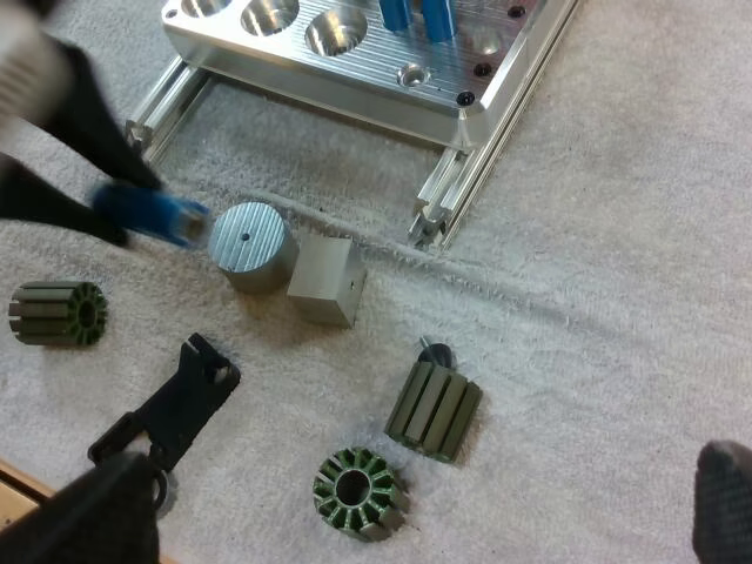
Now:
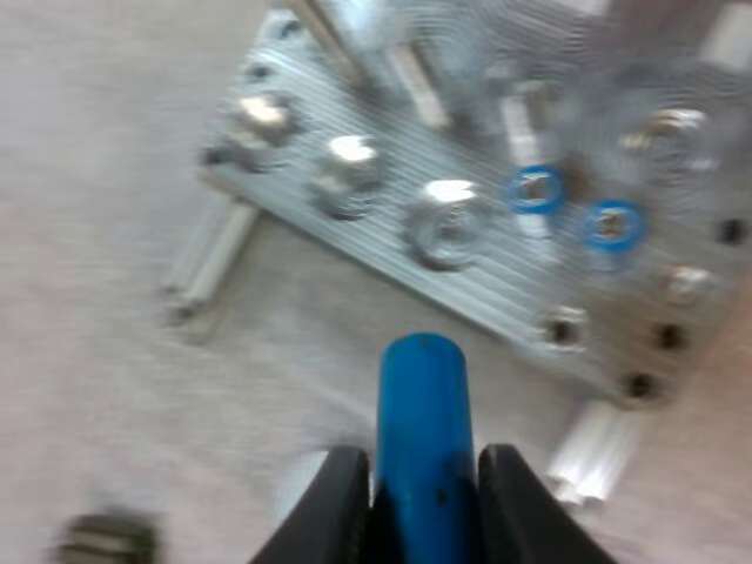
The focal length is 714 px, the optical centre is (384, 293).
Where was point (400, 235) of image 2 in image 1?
[305, 40]
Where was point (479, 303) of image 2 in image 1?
[359, 69]
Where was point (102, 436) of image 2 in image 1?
[53, 246]
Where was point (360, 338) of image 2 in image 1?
[274, 156]
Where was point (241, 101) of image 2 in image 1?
out of view
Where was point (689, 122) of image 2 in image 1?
out of view
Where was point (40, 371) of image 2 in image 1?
hidden
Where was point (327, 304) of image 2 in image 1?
[250, 138]
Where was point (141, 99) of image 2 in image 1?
[119, 31]
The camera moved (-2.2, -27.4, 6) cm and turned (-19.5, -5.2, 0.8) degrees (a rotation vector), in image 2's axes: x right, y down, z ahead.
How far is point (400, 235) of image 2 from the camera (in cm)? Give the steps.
Same point in image 1: (305, 40)
Lens distortion: small
Without the rotation = (305, 40) rotated by (19.5, 5.2, -0.8) degrees = (355, -281)
Disparity in y = -281 - 235 = -516 px
Pixels from centre = -281 - 293 = -574 px
Depth = (focal length × move down - pixels from centre × move ahead) / disparity = (714 × (-27.4) - (-574) × 6) / (-516) = (-19563.6 - (-3444)) / (-516) = -16119.6 / (-516) = 31.2 cm
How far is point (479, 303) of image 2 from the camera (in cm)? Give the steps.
Same point in image 1: (359, 69)
Lens distortion: small
Without the rotation = (359, 69) rotated by (19.5, 5.2, -0.8) degrees = (420, -244)
Disparity in y = -244 - 303 = -547 px
Pixels from centre = -244 - 293 = -537 px
Depth = (focal length × move down - pixels from centre × move ahead) / disparity = (714 × (-27.4) - (-537) × 6) / (-547) = (-19563.6 - (-3222)) / (-547) = -16341.6 / (-547) = 29.9 cm
